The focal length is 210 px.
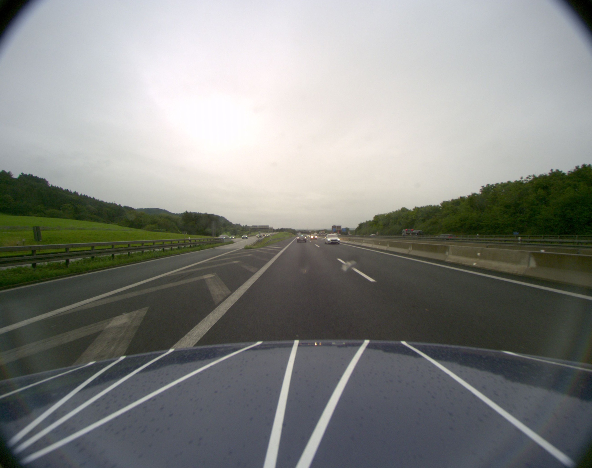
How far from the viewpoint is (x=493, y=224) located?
46.3m

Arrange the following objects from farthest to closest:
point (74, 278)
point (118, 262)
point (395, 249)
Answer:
point (395, 249) → point (118, 262) → point (74, 278)

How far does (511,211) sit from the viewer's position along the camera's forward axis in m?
44.0

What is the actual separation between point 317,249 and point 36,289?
1757 centimetres

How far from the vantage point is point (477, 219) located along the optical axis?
51.7m

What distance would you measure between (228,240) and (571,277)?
38505mm

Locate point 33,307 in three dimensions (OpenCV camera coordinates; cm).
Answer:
(-665, 179, 525)

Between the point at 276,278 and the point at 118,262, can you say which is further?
the point at 118,262

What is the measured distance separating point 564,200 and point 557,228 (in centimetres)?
463

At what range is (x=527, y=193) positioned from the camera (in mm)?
41837

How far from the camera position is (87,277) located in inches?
357

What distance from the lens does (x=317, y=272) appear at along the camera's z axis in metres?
8.79

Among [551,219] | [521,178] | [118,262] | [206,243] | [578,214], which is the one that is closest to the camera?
[118,262]

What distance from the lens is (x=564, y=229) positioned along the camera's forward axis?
112 feet

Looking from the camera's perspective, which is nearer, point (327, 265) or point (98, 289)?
point (98, 289)

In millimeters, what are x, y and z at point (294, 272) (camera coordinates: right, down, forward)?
(-123, 1555, 9003)

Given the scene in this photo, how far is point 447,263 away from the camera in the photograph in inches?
392

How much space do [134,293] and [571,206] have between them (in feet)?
183

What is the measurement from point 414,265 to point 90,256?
54.8 feet

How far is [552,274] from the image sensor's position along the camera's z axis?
5960 millimetres

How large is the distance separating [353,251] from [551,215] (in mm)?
42248

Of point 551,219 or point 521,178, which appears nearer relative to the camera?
point 551,219

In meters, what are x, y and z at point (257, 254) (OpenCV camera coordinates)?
(-3.41, 1.53, 17.82)
